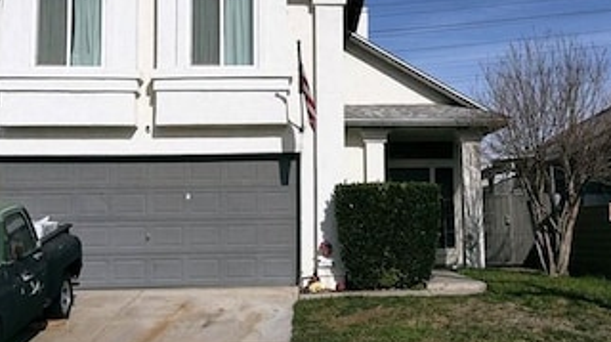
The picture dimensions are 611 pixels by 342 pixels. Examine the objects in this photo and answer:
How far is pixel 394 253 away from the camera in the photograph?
42.6 ft

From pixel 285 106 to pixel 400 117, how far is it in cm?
343

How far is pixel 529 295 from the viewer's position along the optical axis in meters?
12.3

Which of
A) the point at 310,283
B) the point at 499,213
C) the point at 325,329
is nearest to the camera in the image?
the point at 325,329

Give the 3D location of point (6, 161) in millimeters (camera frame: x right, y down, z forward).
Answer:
(-4781, -158, 13835)

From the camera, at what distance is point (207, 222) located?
45.6ft

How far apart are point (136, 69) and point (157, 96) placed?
0.60m

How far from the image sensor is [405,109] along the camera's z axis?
16901mm

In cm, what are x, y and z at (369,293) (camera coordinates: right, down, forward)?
(94, 180, 1275)

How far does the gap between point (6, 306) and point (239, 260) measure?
17.8ft

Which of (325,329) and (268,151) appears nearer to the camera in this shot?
(325,329)

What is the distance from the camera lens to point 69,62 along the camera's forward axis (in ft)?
45.1

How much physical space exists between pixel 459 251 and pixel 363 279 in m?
4.76

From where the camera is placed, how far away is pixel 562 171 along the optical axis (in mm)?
15799

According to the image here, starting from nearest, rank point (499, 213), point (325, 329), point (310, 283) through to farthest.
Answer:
point (325, 329), point (310, 283), point (499, 213)

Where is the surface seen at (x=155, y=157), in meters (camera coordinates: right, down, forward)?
(-2.42, -0.22, 13.91)

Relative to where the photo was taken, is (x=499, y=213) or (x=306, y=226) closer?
(x=306, y=226)

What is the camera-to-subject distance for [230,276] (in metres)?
13.8

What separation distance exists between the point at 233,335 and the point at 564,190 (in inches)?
303

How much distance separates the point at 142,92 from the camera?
13779mm

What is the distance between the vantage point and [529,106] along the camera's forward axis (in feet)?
51.0

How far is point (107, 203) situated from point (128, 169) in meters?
0.64
